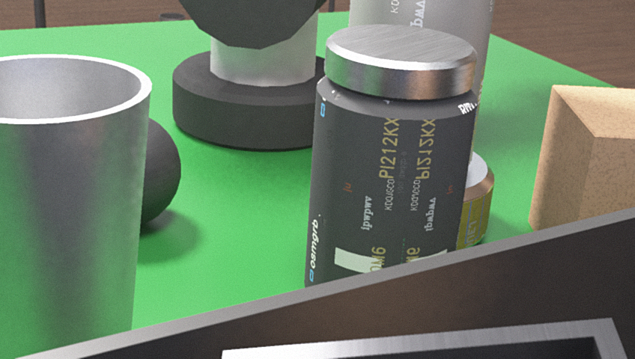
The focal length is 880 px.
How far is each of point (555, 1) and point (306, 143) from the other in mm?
4076

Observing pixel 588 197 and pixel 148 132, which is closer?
pixel 588 197

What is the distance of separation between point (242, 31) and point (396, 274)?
28.2 cm

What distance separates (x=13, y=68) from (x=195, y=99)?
22.6 centimetres

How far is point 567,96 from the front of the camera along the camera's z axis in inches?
16.24

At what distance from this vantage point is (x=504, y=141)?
22.32 inches

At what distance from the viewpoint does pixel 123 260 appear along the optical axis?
0.287 m

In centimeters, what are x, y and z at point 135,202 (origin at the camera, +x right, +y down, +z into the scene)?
(-5.9, 0.7, 28.3)

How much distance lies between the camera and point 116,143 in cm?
26.2

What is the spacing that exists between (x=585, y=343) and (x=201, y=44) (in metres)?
0.583

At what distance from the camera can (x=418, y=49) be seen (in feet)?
1.072

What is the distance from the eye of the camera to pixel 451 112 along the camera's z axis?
12.65 inches

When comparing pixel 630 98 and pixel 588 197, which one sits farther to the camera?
pixel 630 98

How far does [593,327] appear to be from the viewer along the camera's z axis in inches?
7.51

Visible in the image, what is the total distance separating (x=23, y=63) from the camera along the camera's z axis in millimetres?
300

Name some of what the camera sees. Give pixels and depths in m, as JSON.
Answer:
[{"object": "jar", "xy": [389, 149], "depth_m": 0.320}]

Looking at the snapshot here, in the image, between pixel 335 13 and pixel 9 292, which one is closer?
pixel 9 292

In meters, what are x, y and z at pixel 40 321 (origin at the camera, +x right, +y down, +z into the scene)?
(-0.088, 0.045, 0.278)
